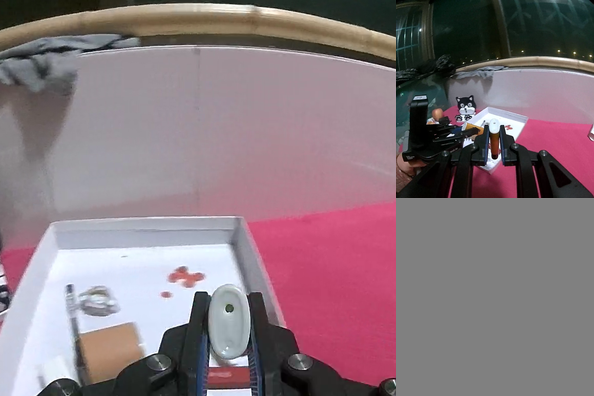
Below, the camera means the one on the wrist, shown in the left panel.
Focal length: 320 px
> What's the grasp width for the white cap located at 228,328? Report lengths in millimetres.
13 mm
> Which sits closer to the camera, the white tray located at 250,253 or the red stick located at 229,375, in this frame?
the red stick
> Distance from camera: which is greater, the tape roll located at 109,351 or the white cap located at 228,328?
the tape roll
